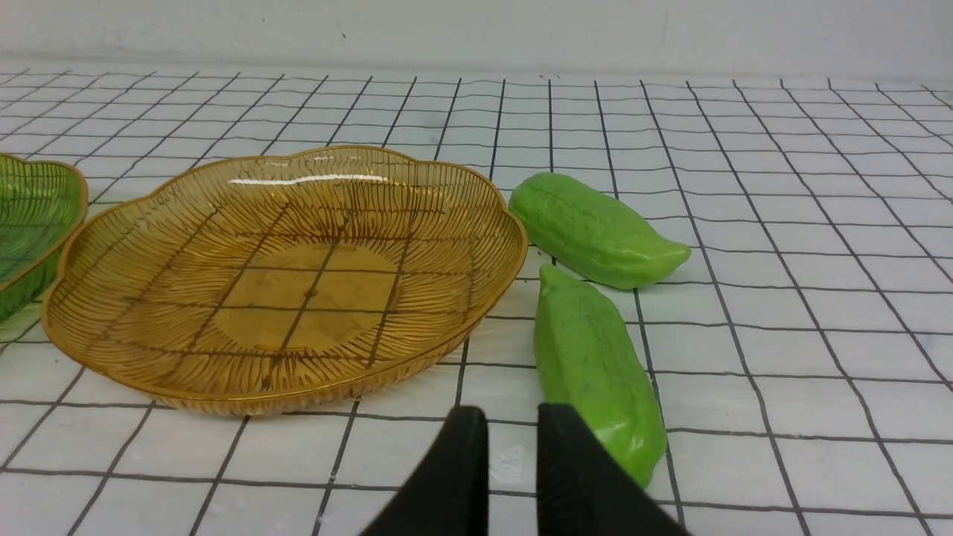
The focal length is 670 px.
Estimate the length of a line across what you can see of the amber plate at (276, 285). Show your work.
Physical size ≈ 23.5 cm
Edges: (42, 311), (526, 253)
Size in pixels = √((526 - 42)² + (311 - 253)²) = 487 px
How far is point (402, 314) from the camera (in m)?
0.379
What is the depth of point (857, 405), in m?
0.323
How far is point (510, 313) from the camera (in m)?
0.383
